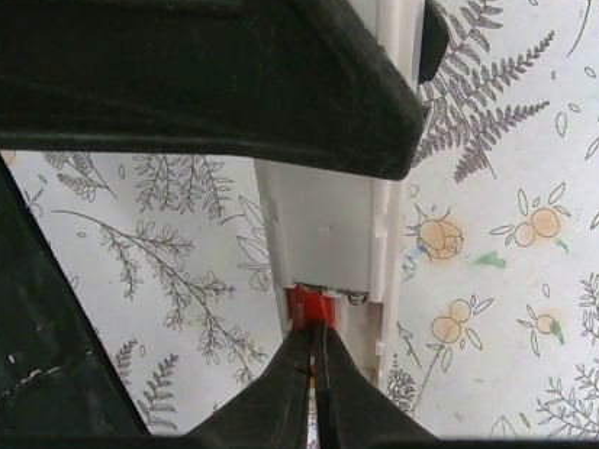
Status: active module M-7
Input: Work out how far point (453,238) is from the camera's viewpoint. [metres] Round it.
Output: 0.24 meters.
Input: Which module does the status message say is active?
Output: Module M-7
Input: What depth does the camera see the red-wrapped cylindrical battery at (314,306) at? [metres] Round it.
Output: 0.13 meters.
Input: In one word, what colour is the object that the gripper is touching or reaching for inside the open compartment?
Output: Red
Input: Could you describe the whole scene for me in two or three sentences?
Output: A narrow white device lies on a pale surface printed with line drawings of ferns, leaves and round orange fruits or flowers. An open compartment in the device shows something red inside. Dark gripper parts cover the top of the view and poke in from the bottom, and there is a dark green area on the left.
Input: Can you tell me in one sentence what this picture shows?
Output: A slim white device with an open compartment holding something red lies on a plant-patterned surface, with dark gripper parts in front of it.
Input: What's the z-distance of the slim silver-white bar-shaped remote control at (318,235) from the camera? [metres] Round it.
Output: 0.12 meters.
